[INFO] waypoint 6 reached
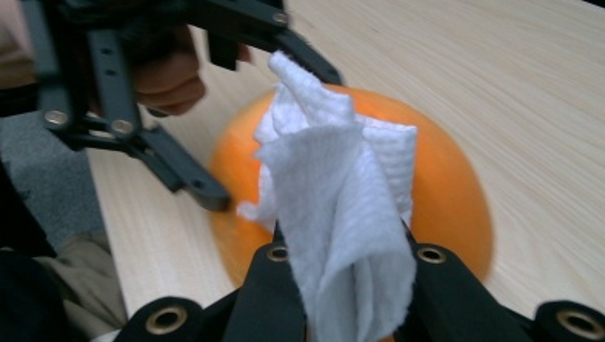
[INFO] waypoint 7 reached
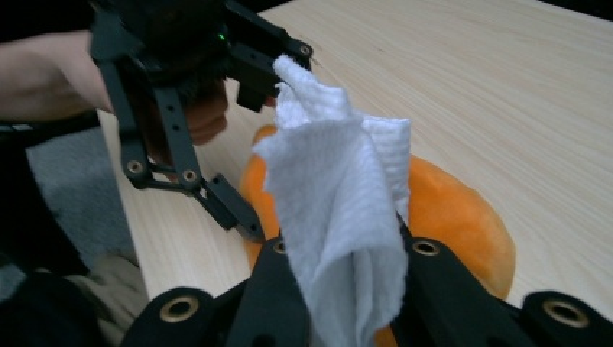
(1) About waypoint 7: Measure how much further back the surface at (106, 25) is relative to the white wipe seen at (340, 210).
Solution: 8 cm
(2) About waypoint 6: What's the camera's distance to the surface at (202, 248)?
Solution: 24 cm
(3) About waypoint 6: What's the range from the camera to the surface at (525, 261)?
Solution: 22 cm
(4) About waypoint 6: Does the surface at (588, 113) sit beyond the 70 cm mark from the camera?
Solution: no
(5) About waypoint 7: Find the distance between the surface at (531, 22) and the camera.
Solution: 41 cm
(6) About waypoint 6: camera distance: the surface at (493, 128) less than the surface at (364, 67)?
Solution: yes
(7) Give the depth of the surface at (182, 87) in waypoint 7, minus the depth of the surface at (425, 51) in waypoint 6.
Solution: -22 cm
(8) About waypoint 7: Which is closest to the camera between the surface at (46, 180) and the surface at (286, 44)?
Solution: the surface at (286, 44)
